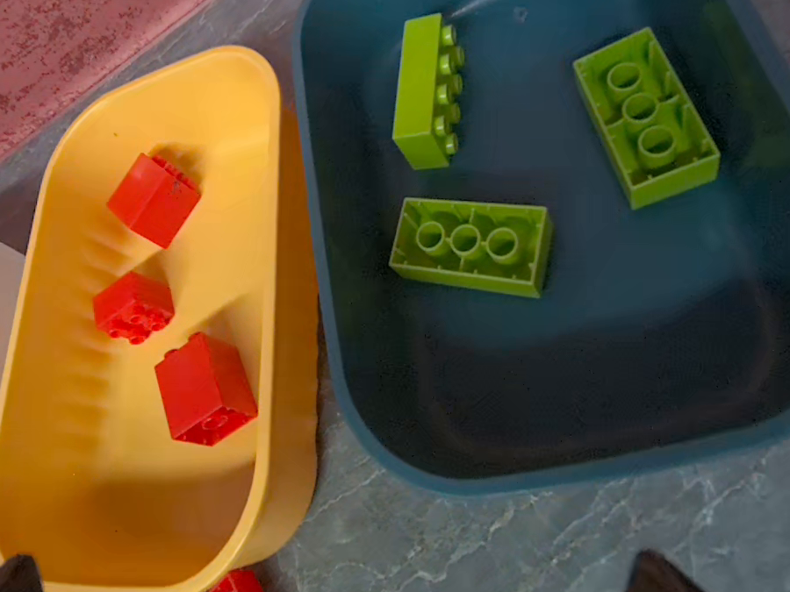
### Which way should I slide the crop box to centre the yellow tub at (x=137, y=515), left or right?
left

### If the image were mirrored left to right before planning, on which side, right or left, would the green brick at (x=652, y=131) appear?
left

